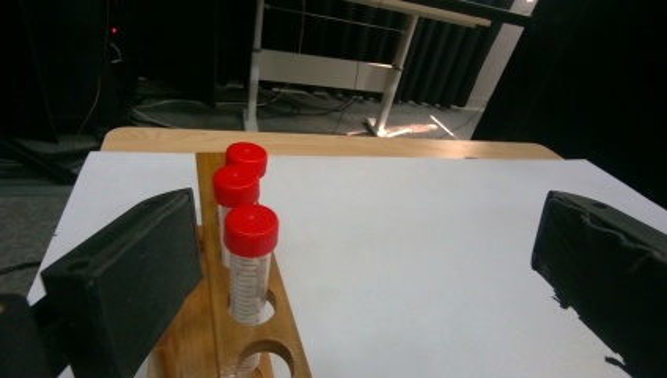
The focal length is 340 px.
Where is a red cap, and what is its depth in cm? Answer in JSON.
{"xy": [250, 219], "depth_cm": 13.1}
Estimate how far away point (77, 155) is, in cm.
126.2
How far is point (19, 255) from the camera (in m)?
0.931
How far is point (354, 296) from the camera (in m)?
0.278
